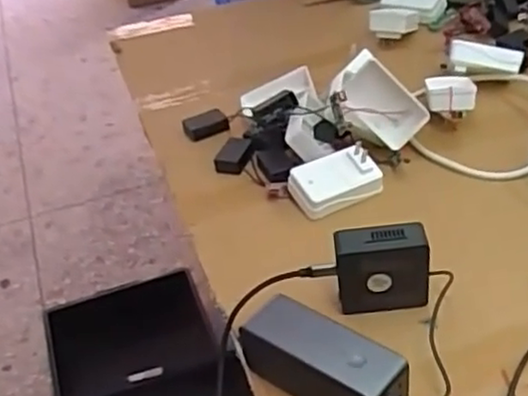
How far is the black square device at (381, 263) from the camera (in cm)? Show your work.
Endpoints: (335, 268), (429, 268)
Actual size ≈ 8.2 cm
Size in the image = 429 - 335 = 94 px
Focal length ≈ 680 px
Depth = focal length × actual size / size in the image = 680 × 8.2 / 94 = 59.3 cm
